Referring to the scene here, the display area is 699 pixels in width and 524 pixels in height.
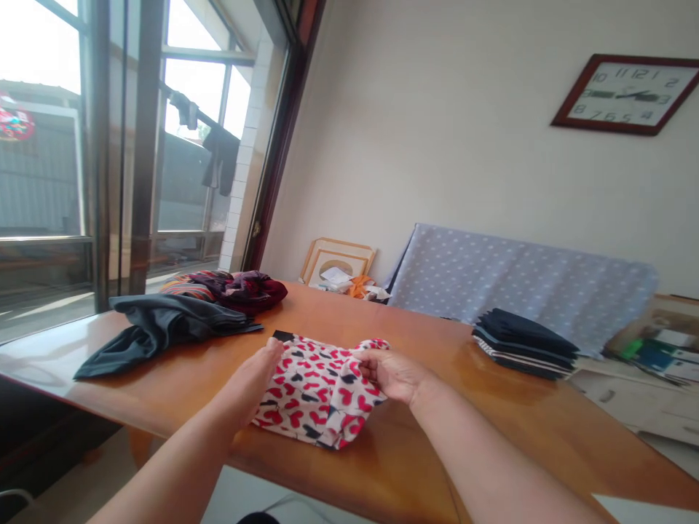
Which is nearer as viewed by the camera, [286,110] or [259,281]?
[259,281]

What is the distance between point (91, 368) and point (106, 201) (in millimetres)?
650

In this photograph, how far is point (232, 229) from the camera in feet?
5.135

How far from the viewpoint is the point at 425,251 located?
1.524m

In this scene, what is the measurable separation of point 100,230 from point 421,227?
58.01 inches

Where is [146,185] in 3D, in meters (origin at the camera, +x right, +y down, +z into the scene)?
(-0.611, -0.307, 0.631)

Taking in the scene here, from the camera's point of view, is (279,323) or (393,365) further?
(279,323)

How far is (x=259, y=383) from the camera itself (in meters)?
0.282

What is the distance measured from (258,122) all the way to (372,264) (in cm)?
134.9

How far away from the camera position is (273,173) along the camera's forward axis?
1.403 metres

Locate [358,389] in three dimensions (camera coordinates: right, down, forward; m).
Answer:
(0.012, 0.263, 0.355)

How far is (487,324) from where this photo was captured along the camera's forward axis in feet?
2.582

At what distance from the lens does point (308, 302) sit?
34.13 inches

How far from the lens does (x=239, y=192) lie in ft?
4.785

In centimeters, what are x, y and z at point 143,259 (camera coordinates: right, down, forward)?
(-71.6, -1.1, 71.2)

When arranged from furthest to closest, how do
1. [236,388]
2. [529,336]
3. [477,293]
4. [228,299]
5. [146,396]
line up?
[477,293] > [529,336] > [228,299] > [146,396] > [236,388]

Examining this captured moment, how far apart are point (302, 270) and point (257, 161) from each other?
1.012 meters

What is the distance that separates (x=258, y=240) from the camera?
1542 mm

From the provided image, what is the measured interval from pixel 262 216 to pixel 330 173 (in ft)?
1.945

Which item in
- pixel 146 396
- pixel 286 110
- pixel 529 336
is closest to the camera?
pixel 146 396

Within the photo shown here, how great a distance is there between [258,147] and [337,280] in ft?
3.874

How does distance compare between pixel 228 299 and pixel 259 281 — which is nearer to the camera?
pixel 228 299

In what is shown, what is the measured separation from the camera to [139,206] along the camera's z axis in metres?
0.637
